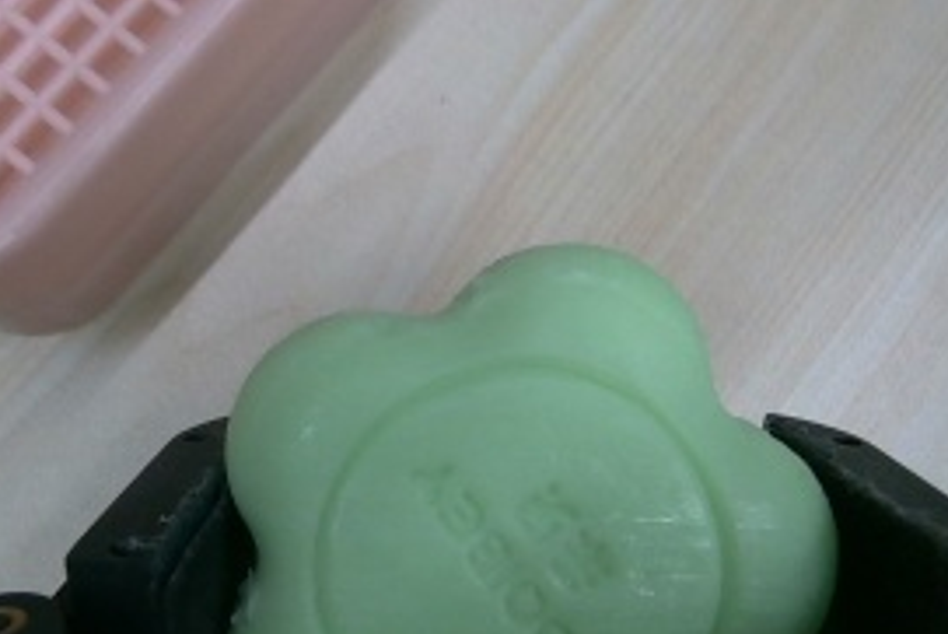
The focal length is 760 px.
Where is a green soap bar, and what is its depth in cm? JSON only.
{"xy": [543, 537], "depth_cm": 7.0}
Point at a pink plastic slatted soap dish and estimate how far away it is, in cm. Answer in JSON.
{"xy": [5, 131], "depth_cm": 13.9}
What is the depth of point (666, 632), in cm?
7.0
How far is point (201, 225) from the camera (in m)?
0.15
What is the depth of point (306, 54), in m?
0.14
